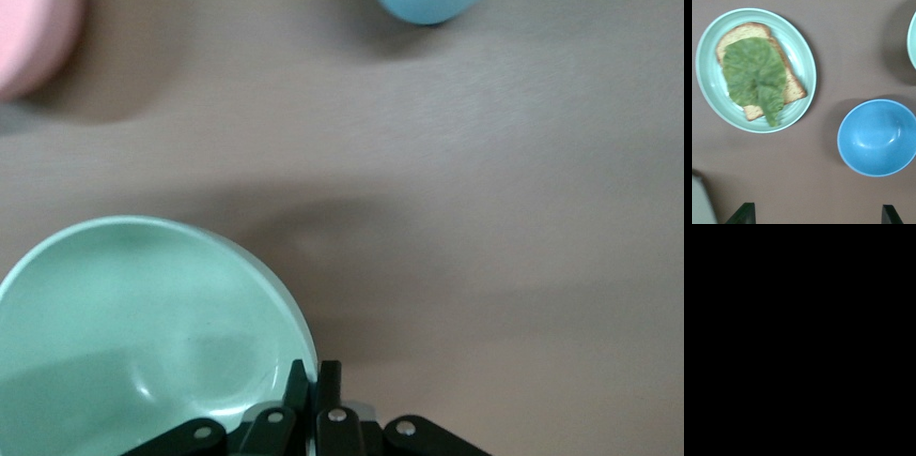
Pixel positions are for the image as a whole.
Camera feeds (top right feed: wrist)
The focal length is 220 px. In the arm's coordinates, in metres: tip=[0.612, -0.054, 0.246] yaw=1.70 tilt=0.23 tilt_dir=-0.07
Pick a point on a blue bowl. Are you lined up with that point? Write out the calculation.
Blue bowl: pixel (878, 137)
Spot straight below the gripper: (832, 126)
Offset right in the picture ≈ 0.084 m
Offset up in the picture ≈ -0.016 m
Picture right, in the arm's axes = (cos(yaw), sin(yaw)) = (cos(1.70), sin(1.70)) = (-0.129, 0.992)
Picture up, in the arm's axes = (-sin(yaw), cos(yaw)) = (-0.992, -0.129)
Move = offset right * picture right + offset up * picture up = 0.084 * (-0.129, 0.992) + (-0.016) * (-0.992, -0.129) = (0.005, 0.085) m
Target = tip + move = (0.612, -0.054) + (0.005, 0.085) = (0.617, 0.031) m
Distance to move = sqrt(0.005^2 + 0.085^2) = 0.085 m
Lined up (within 0.02 m)? 0.085 >= 0.02, so no
